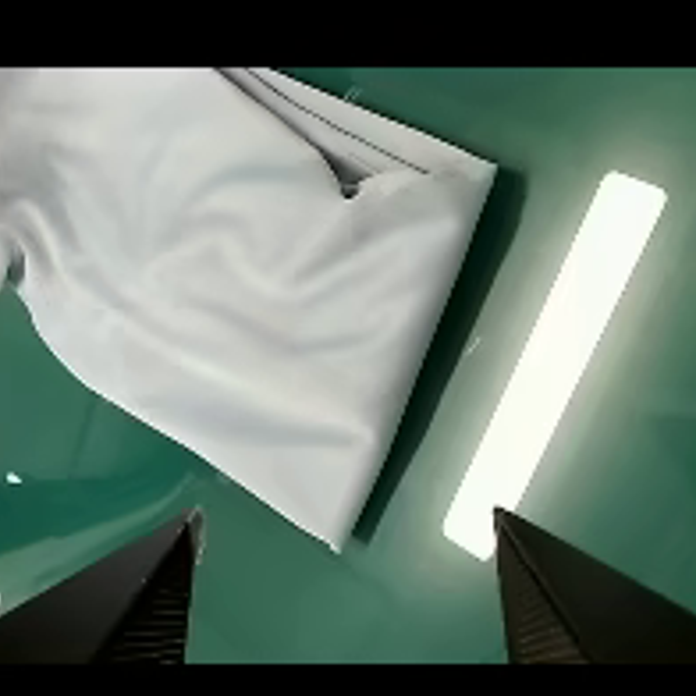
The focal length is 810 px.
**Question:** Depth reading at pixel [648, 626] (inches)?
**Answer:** 4.4

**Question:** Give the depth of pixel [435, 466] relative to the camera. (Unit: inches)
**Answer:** 11.0

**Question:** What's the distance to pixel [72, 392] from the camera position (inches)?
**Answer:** 15.2

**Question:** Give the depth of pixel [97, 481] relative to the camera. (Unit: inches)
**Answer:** 14.8

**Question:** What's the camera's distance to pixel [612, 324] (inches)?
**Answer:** 9.8

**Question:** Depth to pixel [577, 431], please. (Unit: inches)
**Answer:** 10.0

